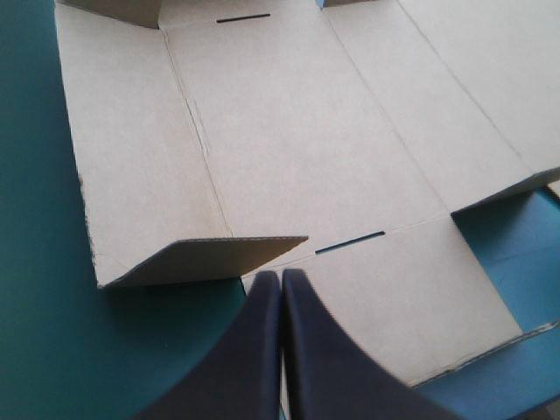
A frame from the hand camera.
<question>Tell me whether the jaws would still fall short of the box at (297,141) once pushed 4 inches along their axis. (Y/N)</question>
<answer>Y</answer>
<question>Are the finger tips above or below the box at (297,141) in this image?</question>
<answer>below</answer>
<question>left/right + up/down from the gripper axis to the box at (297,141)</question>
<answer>2.0 centimetres right and 2.4 centimetres down</answer>
